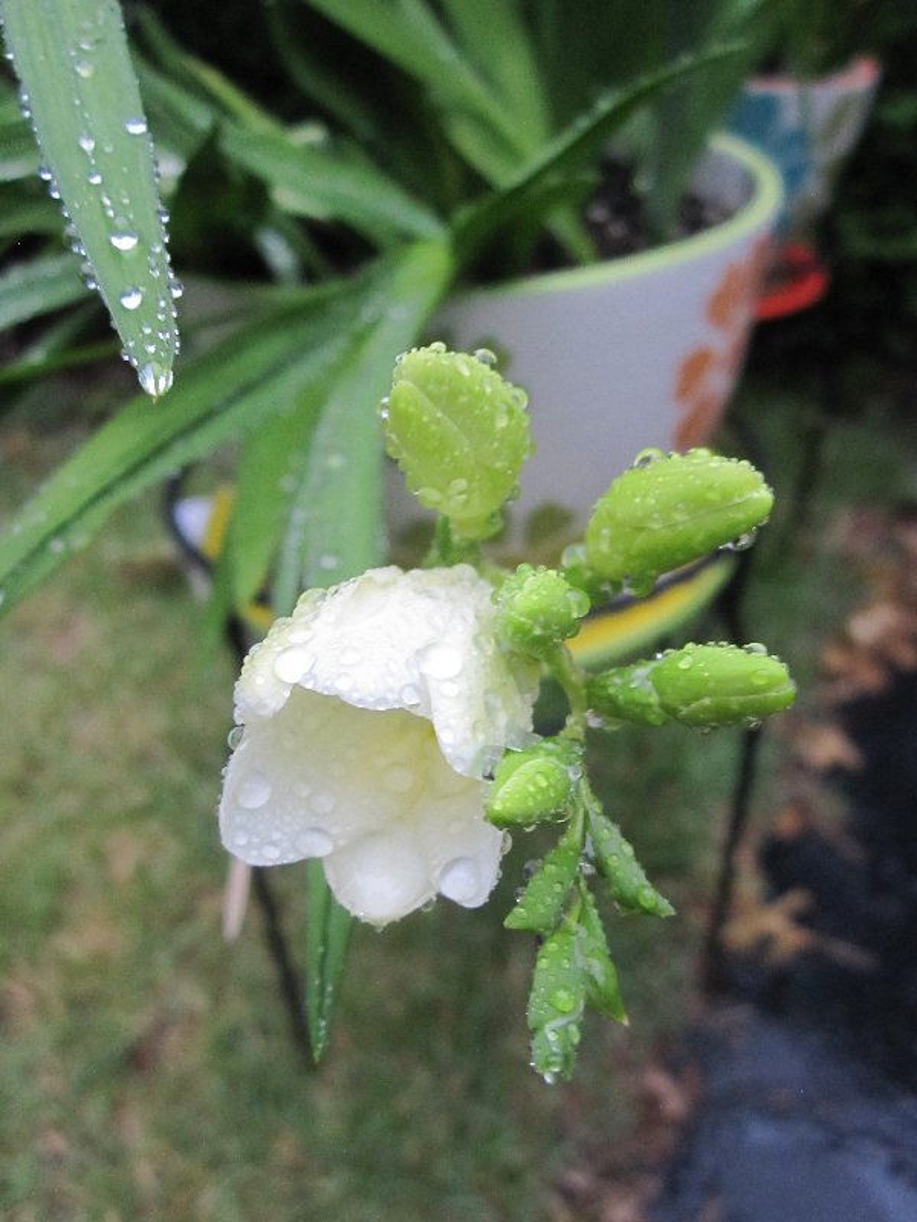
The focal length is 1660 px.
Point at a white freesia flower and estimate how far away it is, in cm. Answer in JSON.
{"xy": [379, 740], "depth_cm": 20.8}
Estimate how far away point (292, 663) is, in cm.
19.9
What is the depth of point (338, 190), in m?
0.30
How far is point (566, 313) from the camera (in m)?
0.30
